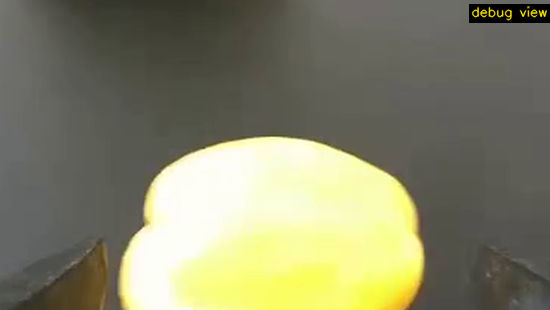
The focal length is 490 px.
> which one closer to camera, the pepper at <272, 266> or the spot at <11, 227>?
The pepper at <272, 266>
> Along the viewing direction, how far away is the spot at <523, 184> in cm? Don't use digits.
Twenty-two centimetres
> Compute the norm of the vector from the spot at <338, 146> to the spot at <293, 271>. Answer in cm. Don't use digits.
Twelve centimetres
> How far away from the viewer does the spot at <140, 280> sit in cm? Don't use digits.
Twelve centimetres
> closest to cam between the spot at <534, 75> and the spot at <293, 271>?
The spot at <293, 271>
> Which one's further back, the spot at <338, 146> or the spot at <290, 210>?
The spot at <338, 146>
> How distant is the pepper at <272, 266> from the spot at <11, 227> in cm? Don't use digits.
Thirteen centimetres
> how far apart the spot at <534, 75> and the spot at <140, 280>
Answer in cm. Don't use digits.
Twenty-three centimetres
